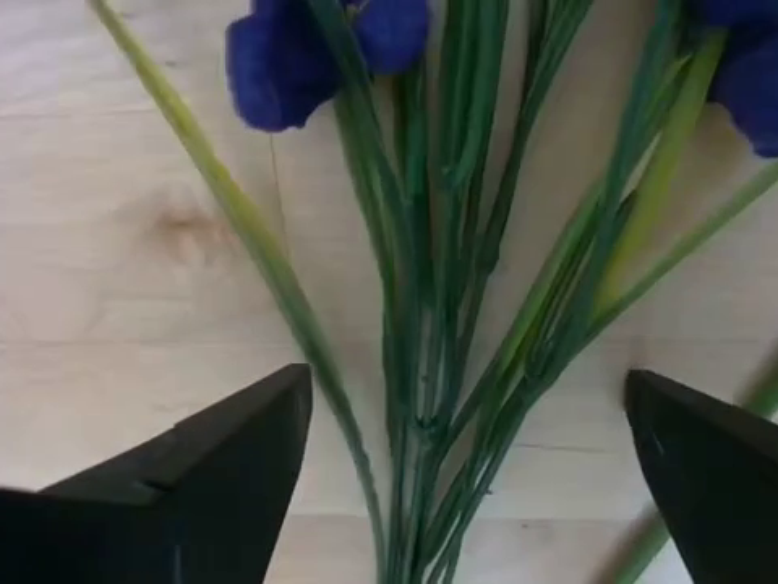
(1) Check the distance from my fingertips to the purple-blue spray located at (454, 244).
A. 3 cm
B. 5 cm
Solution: A
